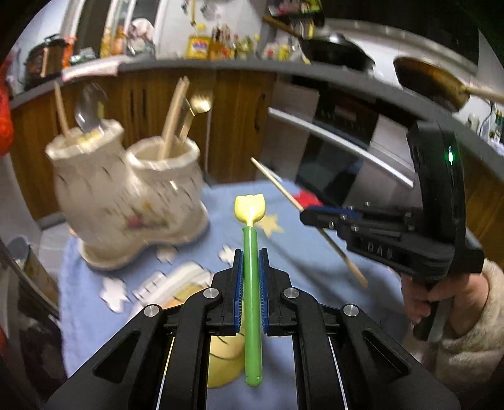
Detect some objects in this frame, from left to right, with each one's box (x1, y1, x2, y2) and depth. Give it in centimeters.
- white ceramic utensil holder: [46, 120, 208, 270]; 15.1 cm
- seasoning bottle: [229, 34, 239, 59]; 94.1 cm
- yellow container: [278, 45, 290, 61]; 100.9 cm

